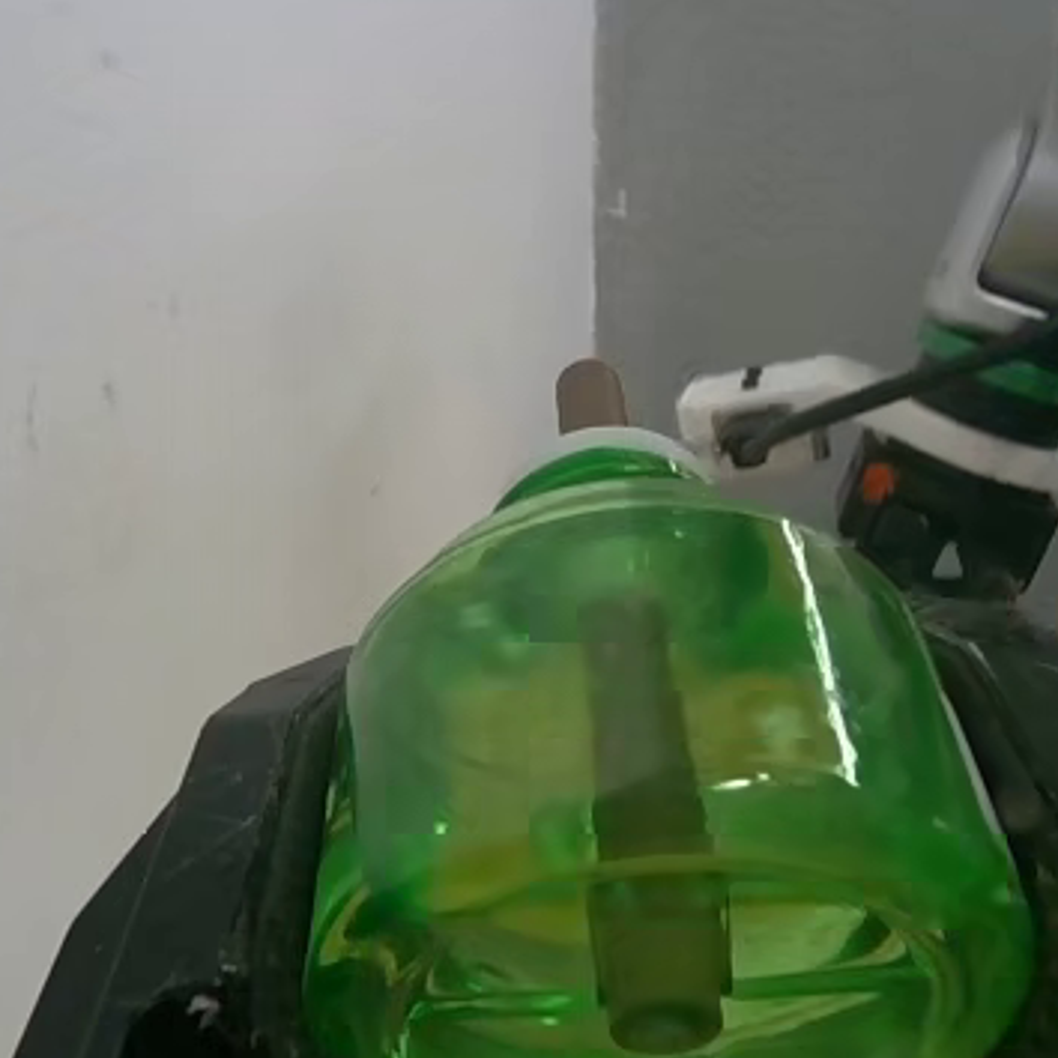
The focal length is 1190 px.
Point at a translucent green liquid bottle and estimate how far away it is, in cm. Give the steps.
Position in the image: (670, 895)
Endpoints: (310, 953), (940, 699)
Apparent span = √((940 − 310)² + (953 − 699)²) = 679 px
Real span ≈ 4.1 cm
Depth = focal length × real span ÷ apparent span = 1190 × 4.1 ÷ 679 = 7.2 cm
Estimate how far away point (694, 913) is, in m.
0.068
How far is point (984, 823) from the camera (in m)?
0.068
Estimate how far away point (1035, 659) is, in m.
0.080
